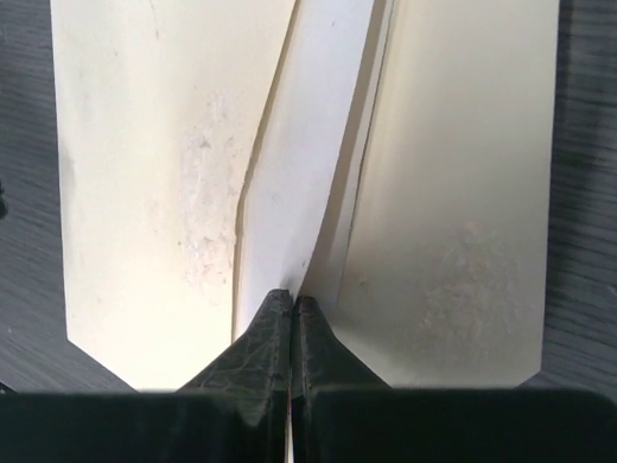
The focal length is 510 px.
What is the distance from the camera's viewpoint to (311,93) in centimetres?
12.2

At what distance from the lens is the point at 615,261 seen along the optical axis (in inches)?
4.12

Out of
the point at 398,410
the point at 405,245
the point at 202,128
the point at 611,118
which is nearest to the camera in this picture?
the point at 398,410

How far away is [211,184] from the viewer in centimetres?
15.0

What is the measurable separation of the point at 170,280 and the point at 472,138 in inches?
4.43

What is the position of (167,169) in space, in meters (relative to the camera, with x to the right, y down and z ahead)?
(-0.043, -0.019, 0.158)

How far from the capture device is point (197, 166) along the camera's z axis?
5.94 inches

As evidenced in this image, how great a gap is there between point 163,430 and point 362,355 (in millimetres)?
112

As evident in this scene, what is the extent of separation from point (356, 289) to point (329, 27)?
2.49 inches

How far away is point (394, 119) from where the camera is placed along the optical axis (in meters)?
0.113

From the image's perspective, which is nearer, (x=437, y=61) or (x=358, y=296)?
(x=437, y=61)

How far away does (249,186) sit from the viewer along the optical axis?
0.467 feet

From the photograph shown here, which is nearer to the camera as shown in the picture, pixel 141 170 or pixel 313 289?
pixel 313 289

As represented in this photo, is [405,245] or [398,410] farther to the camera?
[405,245]

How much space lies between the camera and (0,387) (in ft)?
0.945

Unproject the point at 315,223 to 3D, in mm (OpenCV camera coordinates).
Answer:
(2, -2, 133)

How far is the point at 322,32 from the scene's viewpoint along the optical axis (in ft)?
0.379

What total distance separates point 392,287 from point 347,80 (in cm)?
5.1

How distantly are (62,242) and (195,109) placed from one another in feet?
0.329

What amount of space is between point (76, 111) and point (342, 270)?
4.24 inches

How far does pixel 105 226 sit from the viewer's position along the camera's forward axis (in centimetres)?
18.5

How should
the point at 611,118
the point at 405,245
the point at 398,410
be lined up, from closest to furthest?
the point at 398,410 → the point at 611,118 → the point at 405,245

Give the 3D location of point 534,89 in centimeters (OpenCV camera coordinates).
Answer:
(4.4, -2.7, 10.0)
